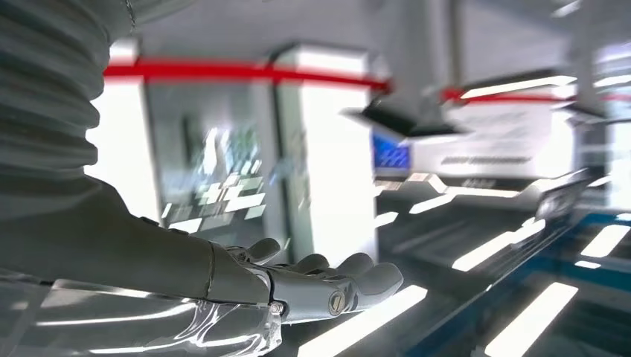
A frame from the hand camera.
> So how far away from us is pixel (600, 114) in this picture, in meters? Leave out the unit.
2.394
